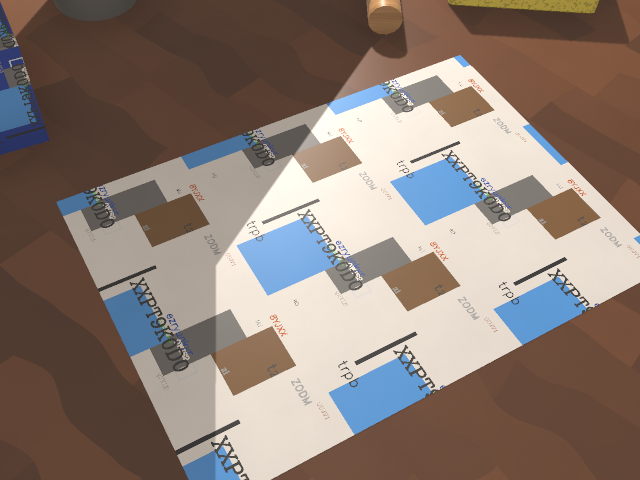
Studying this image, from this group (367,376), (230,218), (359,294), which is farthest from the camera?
(230,218)

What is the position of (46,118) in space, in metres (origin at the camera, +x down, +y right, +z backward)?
(-0.079, -0.177, -0.505)

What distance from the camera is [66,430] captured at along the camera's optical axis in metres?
0.378

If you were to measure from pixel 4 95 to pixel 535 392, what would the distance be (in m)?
0.340

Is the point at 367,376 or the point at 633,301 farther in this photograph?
the point at 633,301

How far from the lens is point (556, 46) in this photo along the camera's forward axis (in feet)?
1.878

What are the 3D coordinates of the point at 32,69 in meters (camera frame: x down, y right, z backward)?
(-0.116, -0.196, -0.533)

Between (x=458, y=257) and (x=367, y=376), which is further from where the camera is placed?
(x=458, y=257)

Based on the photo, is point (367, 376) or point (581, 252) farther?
point (581, 252)

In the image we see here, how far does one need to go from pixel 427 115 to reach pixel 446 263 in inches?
4.78

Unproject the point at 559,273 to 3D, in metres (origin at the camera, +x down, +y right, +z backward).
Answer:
(0.019, 0.137, -0.448)

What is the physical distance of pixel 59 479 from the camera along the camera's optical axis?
36.4 centimetres

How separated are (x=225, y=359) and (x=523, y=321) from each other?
163mm

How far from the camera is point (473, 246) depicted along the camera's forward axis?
0.457m

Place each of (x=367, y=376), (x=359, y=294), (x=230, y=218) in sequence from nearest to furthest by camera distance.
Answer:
(x=367, y=376) < (x=359, y=294) < (x=230, y=218)

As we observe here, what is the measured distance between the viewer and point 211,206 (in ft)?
1.530

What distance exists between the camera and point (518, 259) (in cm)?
45.3

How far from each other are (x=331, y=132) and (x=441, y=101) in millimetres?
82

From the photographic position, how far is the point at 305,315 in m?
0.423

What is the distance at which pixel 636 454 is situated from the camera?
1.259ft

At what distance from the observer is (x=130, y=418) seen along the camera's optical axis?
38.3 centimetres

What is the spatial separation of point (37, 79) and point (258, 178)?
174mm

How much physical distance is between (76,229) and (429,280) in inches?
8.07
